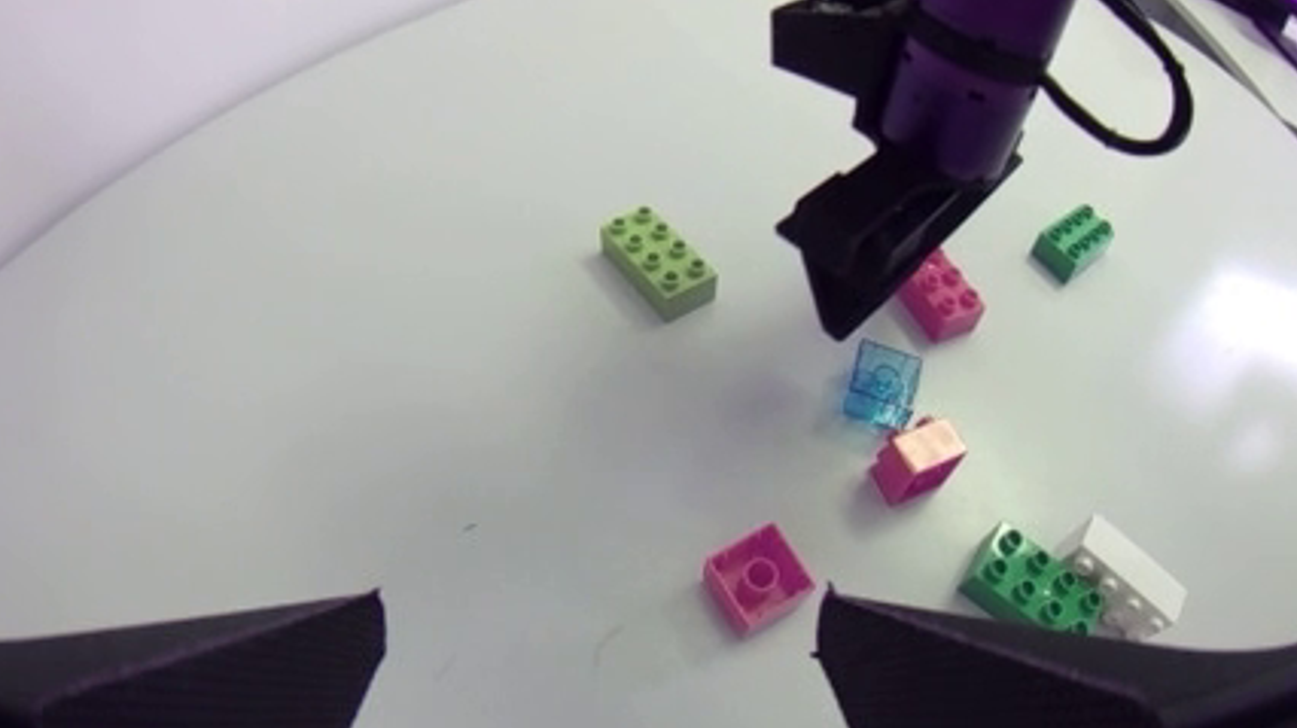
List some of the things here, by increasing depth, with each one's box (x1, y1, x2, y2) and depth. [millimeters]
1. white toy brick: [1060, 515, 1187, 640], 220 mm
2. green toy brick: [959, 524, 1102, 634], 243 mm
3. pink toy brick: [871, 417, 968, 506], 262 mm
4. pink toy brick: [703, 524, 813, 637], 262 mm
5. translucent blue toy brick: [843, 338, 923, 429], 290 mm
6. pink toy brick: [898, 250, 983, 341], 319 mm
7. light green toy brick: [1032, 204, 1114, 283], 332 mm
8. green toy brick: [600, 207, 719, 320], 332 mm

